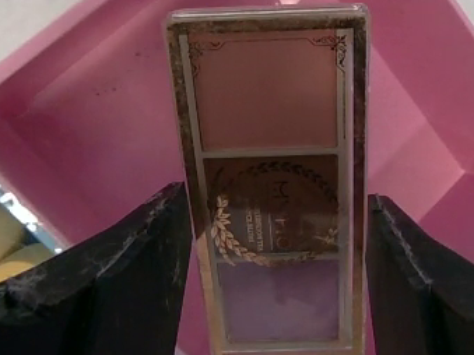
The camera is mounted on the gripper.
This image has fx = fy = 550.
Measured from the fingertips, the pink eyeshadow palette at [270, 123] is 2.8 centimetres away.
